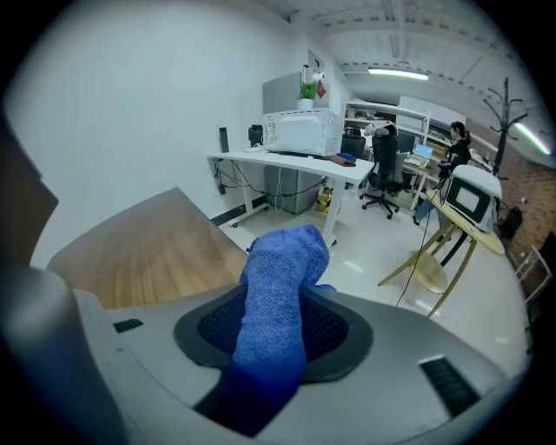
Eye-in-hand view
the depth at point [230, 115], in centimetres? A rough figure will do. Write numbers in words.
One hundred three centimetres.
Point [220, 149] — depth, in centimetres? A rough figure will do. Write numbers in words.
One hundred thirteen centimetres.
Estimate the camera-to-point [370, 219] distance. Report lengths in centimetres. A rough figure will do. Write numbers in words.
One hundred fifty-three centimetres.
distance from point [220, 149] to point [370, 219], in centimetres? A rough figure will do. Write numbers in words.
One hundred ninety-five centimetres.
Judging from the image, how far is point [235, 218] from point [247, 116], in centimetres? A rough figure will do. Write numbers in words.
One hundred thirteen centimetres.
